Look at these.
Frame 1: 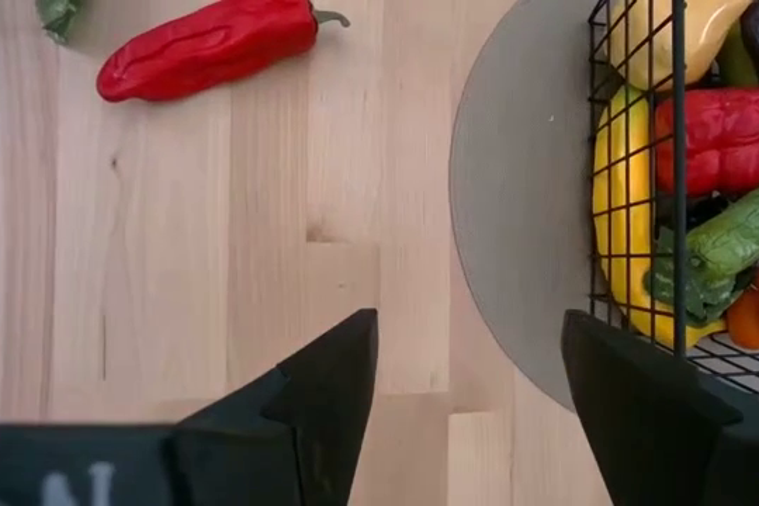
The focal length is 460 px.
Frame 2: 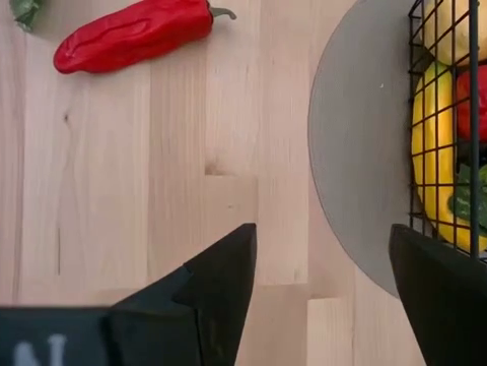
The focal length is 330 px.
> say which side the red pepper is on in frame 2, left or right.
left
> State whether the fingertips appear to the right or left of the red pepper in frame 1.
right
